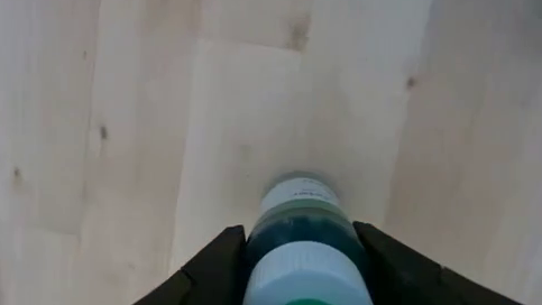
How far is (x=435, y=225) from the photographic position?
0.511 ft

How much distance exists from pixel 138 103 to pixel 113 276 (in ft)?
0.273

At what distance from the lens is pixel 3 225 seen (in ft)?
0.560

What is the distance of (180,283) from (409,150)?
0.386 feet

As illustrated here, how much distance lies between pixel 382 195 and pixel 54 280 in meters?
0.161

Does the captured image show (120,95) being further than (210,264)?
Yes

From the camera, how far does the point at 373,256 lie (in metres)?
0.085

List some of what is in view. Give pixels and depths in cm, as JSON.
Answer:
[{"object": "green food coloring bottle", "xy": [305, 259], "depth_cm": 7.4}]

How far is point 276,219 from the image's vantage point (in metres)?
0.095

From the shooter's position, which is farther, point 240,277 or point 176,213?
point 176,213

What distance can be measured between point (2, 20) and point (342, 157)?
6.48 inches

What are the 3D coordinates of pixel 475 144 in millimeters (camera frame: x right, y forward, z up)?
(84, 152, 3)

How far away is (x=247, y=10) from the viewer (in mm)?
154

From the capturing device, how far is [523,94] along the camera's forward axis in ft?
0.487

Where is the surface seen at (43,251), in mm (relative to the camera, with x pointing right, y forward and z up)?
(-111, 170, -48)

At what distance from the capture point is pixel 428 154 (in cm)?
15.4

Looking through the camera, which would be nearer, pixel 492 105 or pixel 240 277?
pixel 240 277

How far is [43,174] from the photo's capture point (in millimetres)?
167
